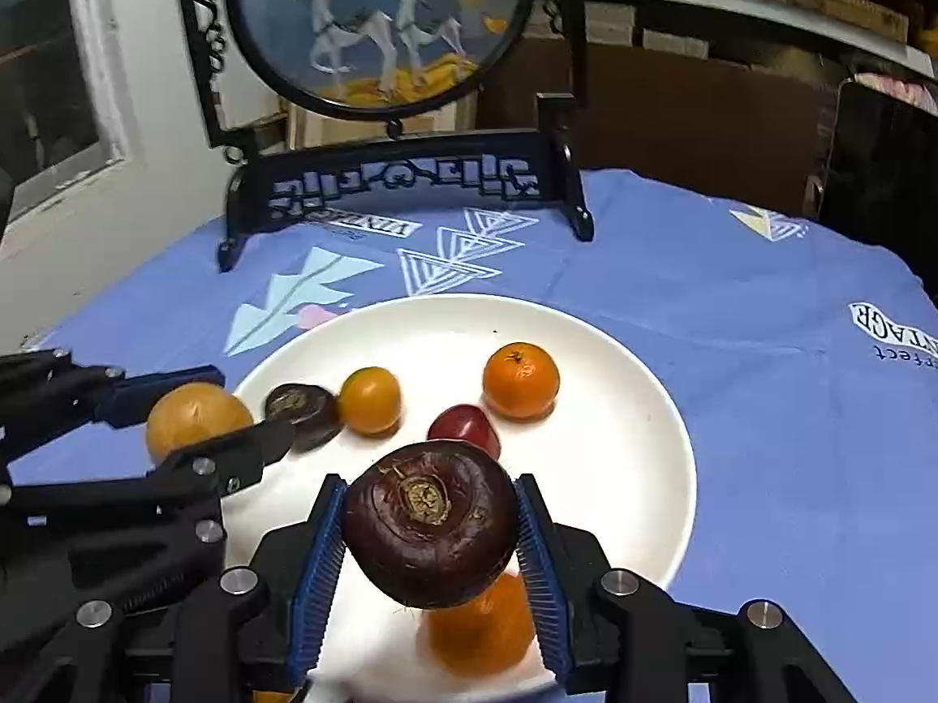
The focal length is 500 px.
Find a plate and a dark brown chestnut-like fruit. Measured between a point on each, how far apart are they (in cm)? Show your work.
Plate: at (611, 459), depth ~ 25.6 cm
Dark brown chestnut-like fruit: at (430, 517), depth ~ 10.5 cm
Offset in the image plane ~ 10.0 cm
Depth offset = 25.6 - 10.5 = 15.1 cm
Straight-line distance = sqrt(offset in the image plane**2 + depth offset**2) = sqrt(10.0**2 + 15.1**2) = 18.1 cm
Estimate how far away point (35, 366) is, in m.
0.142
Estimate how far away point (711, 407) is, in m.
0.284
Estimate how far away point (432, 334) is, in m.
0.336
